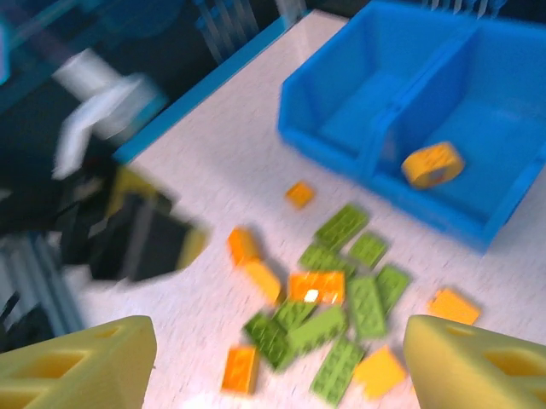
how far apart the spot at pixel (120,39) and the spot at pixel (426,354)
[centimetres]
68.1 cm
Can you measure the spot at pixel (284,267) to the spot at pixel (98,250)? [centimetres]
26.4 cm
What's the distance to the spot at pixel (426,354) from the camera position? [centimetres]
8.2 cm
depth of the spot at pixel (93,143)
[centimetres]
21.4 cm
Of the spot at pixel (98,250) and the spot at pixel (306,246), which is a longer way from the camera?
The spot at pixel (306,246)
What's the depth to the spot at pixel (284,267)? [centimetres]
43.3 cm
